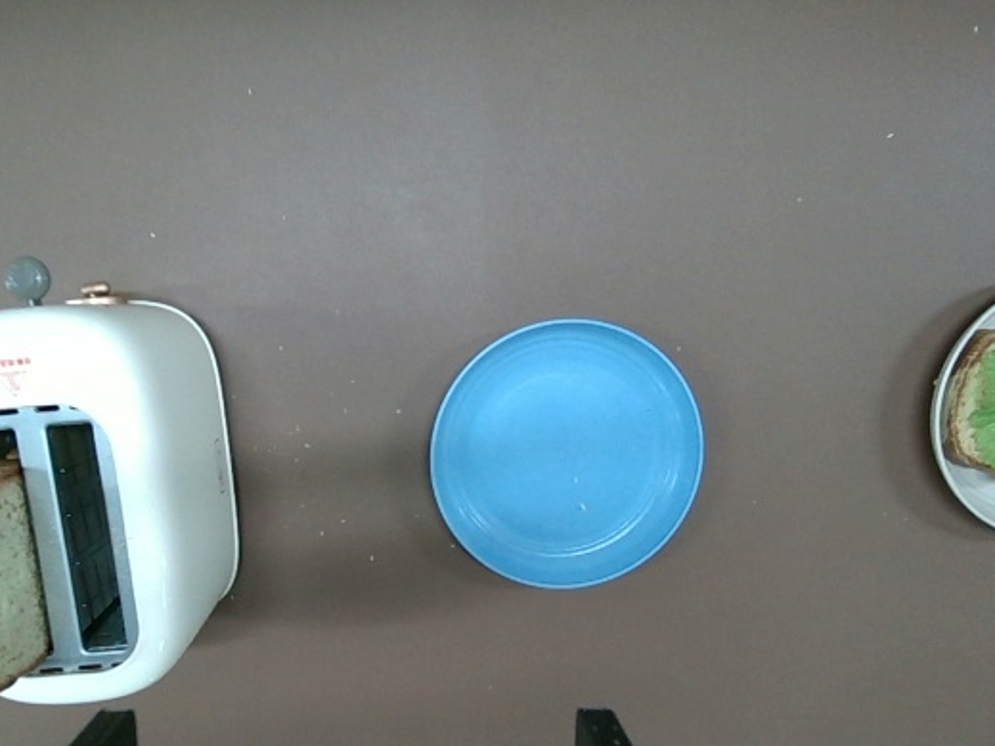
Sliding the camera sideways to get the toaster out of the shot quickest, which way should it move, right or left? right
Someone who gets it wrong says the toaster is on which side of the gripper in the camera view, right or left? right
